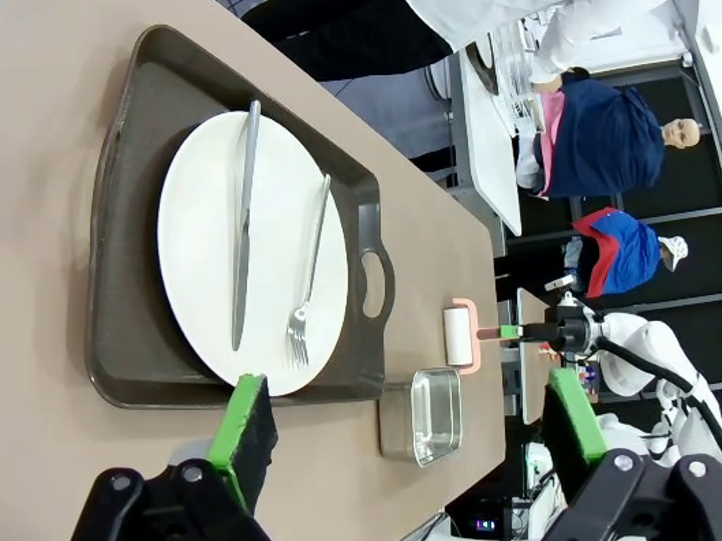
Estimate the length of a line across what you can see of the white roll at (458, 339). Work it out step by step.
Real span ≈ 10.3 cm
Edges: (456, 307), (460, 364)
Span in the image = √((460 - 456)² + (364 - 307)²) = 57 px
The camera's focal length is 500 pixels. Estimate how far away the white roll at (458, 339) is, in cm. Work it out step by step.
Distance = focal length × real span / span in the image = 500 × 10.3 / 57 = 90.4 cm
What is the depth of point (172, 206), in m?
0.341
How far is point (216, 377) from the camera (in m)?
0.374
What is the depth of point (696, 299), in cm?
423.6
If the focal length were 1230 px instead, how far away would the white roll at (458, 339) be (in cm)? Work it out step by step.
Distance = focal length × real span / span in the image = 1230 × 10.3 / 57 = 222.3 cm
